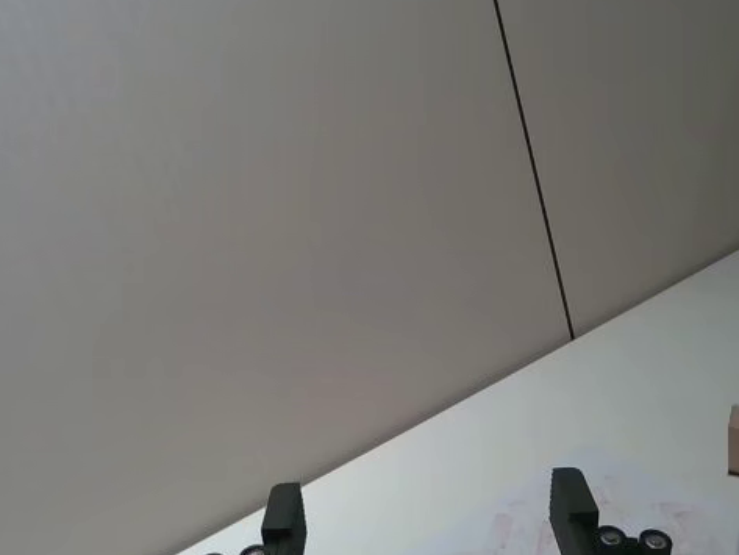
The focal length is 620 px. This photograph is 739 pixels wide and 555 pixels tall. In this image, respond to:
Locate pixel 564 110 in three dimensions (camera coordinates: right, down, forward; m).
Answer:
(0.181, -0.155, 0.565)

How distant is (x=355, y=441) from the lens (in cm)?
51.3

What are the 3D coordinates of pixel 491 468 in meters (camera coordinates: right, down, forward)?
(0.089, 0.138, 0.440)

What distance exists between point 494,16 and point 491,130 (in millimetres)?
95

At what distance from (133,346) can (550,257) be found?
0.372 metres

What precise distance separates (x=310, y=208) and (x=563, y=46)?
28.4 centimetres

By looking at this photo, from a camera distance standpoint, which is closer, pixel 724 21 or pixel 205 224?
pixel 205 224

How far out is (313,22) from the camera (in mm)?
458

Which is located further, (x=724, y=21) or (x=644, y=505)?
(x=724, y=21)

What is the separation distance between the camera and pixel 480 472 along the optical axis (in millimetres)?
438

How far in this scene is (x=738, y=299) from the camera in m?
0.576

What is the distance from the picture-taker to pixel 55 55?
393 millimetres

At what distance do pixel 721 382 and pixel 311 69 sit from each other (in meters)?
0.389

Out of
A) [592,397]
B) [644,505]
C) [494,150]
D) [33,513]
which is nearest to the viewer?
[644,505]

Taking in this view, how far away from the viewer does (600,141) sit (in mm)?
588

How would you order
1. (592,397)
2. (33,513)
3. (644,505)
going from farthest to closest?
(592,397), (33,513), (644,505)

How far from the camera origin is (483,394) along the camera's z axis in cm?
54.2

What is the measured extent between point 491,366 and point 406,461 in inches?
5.32

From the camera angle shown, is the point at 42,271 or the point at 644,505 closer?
the point at 644,505

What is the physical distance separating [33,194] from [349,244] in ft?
0.719

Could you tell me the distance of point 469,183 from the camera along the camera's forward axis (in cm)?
53.1

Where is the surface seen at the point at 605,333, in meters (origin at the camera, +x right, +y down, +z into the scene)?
(0.230, 0.055, 0.589)

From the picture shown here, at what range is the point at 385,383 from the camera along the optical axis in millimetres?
519
